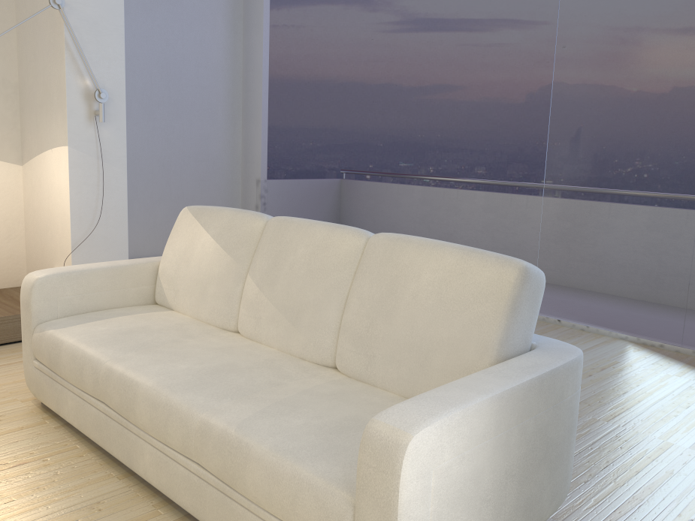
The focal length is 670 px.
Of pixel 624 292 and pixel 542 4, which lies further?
pixel 542 4

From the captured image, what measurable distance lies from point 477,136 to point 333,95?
2.20 metres

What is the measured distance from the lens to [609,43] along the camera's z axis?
4128 mm

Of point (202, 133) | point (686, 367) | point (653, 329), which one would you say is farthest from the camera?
point (202, 133)

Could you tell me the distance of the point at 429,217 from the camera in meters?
6.64

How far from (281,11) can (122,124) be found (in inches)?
251

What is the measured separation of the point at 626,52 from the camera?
4062 mm

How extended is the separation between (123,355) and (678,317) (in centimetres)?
321

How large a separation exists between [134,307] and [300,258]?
1017mm

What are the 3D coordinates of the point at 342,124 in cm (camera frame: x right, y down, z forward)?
(-8, -202, 986)

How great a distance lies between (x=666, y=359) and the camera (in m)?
3.83

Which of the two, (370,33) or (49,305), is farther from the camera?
(370,33)

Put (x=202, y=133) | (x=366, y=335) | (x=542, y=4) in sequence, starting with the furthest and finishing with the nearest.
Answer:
(x=542, y=4), (x=202, y=133), (x=366, y=335)

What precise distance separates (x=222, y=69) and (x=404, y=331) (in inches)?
202

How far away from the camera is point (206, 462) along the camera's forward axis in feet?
6.27

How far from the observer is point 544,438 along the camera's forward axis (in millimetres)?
1833

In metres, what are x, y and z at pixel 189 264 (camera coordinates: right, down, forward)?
(-0.70, 0.02, 2.96)

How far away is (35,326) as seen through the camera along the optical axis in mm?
2823

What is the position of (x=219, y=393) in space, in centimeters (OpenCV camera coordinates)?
(-40, 41, 207)

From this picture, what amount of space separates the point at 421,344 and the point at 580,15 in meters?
3.12

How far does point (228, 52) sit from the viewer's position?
6.58 m

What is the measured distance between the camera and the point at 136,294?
3127mm

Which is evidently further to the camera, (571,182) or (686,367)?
(571,182)
